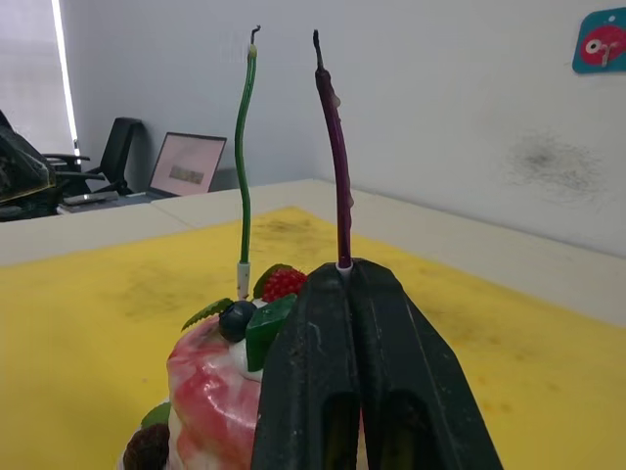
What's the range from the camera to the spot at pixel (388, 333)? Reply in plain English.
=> Measured from the camera, the spot at pixel (388, 333) is 6.7 centimeters away.
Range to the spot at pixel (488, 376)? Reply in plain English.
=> The depth of the spot at pixel (488, 376) is 23.7 centimeters.
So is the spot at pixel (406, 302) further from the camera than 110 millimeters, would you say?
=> No.
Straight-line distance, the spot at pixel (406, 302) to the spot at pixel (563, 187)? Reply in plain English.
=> Measured point to point, the spot at pixel (406, 302) and the spot at pixel (563, 187) are 56.8 centimeters apart.
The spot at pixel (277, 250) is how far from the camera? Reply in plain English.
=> Seen from the camera, the spot at pixel (277, 250) lies at a depth of 42.4 centimeters.
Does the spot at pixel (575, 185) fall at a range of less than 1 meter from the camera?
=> Yes.
